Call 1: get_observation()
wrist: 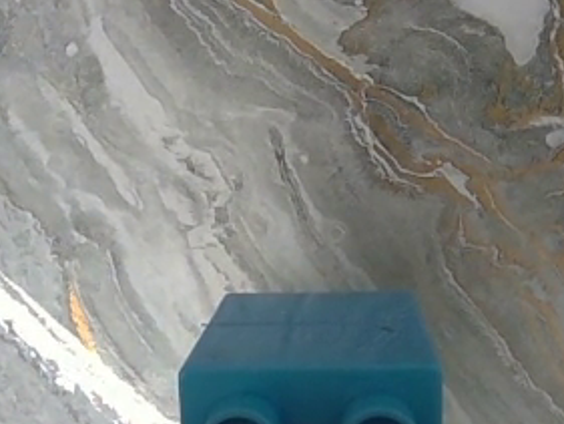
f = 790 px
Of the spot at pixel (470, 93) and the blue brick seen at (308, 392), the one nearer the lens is the blue brick seen at (308, 392).
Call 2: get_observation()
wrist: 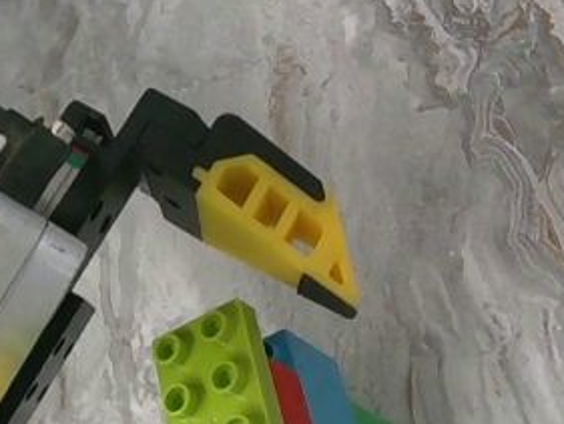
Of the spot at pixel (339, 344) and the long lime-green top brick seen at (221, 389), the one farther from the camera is the spot at pixel (339, 344).
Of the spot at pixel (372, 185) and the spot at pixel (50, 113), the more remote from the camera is the spot at pixel (50, 113).
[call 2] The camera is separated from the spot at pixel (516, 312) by 29.2 centimeters.
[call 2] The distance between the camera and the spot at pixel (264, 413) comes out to 20.6 centimeters.
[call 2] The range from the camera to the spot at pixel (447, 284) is 31.2 centimeters.
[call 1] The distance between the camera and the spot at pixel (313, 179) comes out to 16.5 centimeters.
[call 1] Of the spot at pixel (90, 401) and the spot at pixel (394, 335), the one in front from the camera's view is the spot at pixel (394, 335).
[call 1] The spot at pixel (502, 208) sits 16.3 centimeters from the camera.
